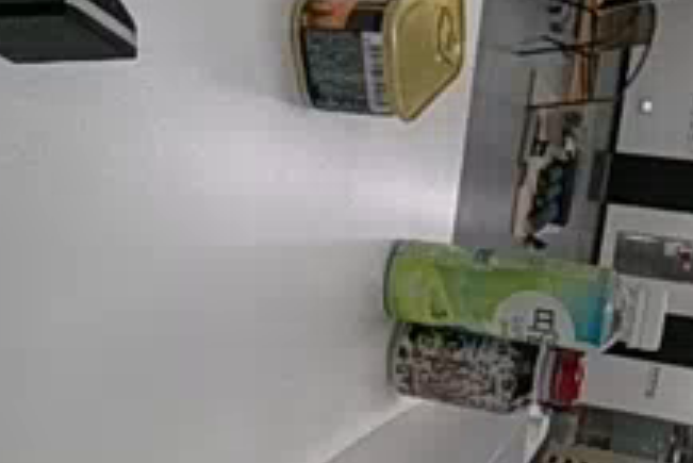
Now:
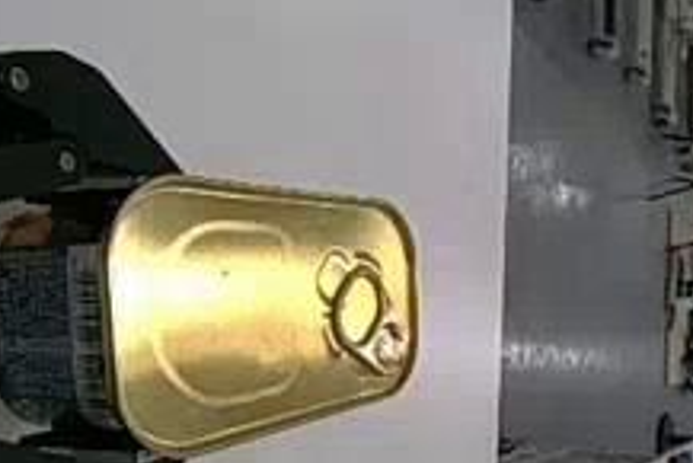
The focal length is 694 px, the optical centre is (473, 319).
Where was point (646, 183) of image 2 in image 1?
[518, 37]
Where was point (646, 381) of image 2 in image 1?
[494, 230]
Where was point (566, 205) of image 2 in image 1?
hidden
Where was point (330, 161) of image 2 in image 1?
hidden
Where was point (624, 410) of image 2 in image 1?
hidden
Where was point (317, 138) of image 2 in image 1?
out of view
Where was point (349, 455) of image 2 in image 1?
[402, 189]
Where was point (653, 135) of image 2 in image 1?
out of view
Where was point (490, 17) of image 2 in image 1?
out of view
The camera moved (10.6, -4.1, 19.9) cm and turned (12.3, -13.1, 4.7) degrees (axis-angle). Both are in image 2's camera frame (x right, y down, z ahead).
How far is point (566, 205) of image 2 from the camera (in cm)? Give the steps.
In image 1: hidden, so can't triangulate
Depth ≈ 293.6 cm
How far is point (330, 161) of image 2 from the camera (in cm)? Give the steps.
In image 1: hidden, so can't triangulate
Depth ≈ 26.2 cm
